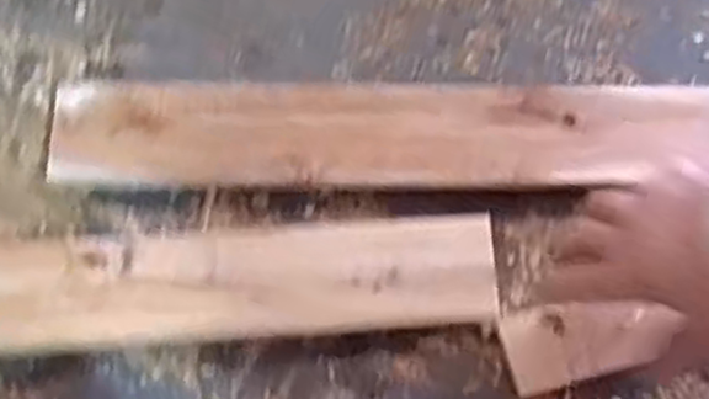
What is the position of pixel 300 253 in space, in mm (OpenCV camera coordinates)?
(-35, 35, 606)

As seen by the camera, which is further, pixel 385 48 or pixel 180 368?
pixel 385 48

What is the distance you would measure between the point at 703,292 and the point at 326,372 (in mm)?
241

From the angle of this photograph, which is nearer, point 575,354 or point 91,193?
point 575,354

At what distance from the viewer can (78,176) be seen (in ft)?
2.064

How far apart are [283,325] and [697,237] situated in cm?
26.0

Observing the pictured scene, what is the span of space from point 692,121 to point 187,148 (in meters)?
0.338

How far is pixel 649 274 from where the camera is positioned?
0.489 meters

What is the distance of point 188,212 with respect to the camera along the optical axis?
24.71 inches

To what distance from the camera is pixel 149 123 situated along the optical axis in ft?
2.092

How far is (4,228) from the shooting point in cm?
62.9

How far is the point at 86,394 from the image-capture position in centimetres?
59.6

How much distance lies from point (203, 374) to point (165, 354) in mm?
28

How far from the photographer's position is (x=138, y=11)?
0.684m

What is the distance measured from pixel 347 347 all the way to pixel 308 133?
0.477 ft

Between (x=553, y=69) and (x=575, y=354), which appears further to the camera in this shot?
(x=553, y=69)

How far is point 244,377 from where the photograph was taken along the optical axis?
595mm

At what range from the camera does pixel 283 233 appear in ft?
2.010

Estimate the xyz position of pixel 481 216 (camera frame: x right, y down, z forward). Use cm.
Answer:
(8.4, 1.1, 60.8)

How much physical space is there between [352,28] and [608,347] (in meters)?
0.293

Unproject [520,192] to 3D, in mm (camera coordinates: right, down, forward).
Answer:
(112, -5, 621)
